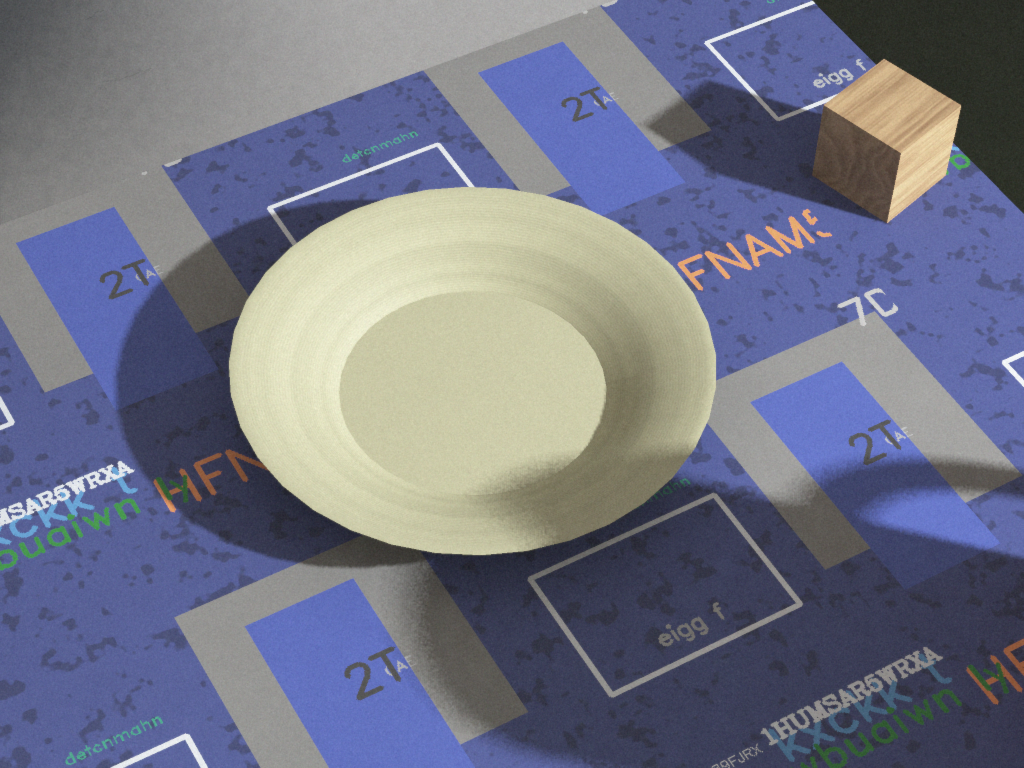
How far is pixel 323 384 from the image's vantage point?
68.1 cm

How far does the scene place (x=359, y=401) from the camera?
2.232ft

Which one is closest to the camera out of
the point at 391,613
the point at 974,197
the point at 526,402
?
the point at 391,613

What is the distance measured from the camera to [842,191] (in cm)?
74.5

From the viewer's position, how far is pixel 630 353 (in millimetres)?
688

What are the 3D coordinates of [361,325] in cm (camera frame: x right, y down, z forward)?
(-4.5, -1.8, 69.8)

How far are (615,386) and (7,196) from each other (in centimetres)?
20.8

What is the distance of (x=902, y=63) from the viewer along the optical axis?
1.29 metres

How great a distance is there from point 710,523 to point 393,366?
0.350 ft

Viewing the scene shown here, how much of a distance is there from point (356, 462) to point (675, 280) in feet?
0.37

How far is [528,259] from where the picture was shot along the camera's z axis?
711mm

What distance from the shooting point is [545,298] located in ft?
2.32

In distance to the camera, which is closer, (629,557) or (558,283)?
(629,557)

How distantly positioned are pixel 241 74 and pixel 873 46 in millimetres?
606

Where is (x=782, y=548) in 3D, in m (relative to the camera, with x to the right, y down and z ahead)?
(0.076, 0.046, 0.653)

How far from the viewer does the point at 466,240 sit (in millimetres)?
713

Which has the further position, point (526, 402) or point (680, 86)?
point (680, 86)

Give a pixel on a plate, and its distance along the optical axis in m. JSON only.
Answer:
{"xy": [472, 370], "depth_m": 0.689}
